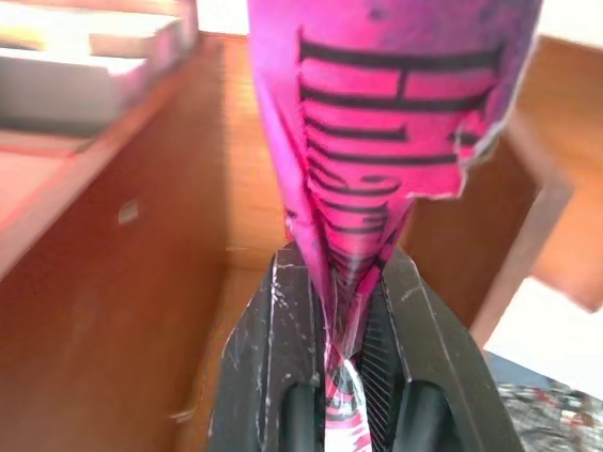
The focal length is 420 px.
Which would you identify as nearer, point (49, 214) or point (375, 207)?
point (375, 207)

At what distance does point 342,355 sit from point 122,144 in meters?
0.115

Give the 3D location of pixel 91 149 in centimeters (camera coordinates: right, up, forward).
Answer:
(-7.2, 2.6, 14.2)

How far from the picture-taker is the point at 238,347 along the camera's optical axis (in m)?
0.063

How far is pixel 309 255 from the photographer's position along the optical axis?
0.228 feet

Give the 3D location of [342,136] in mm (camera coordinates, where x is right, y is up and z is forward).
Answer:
(5, 12, 55)

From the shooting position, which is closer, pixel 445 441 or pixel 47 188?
pixel 445 441

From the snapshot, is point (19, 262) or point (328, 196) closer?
point (328, 196)

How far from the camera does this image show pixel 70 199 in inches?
4.91

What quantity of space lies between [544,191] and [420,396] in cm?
5.7

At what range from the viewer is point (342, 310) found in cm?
7.5

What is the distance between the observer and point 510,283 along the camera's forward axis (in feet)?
0.369

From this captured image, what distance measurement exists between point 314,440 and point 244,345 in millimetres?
17

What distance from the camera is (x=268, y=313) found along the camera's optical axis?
0.067 metres

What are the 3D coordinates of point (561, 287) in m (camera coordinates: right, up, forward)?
(0.184, -0.044, 0.299)

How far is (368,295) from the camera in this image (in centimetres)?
7.3

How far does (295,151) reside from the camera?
0.059m

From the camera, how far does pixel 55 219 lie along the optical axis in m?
0.119

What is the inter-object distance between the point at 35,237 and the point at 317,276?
8.6 centimetres

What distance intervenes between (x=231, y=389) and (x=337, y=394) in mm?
33

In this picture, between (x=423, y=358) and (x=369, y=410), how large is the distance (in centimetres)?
1.9
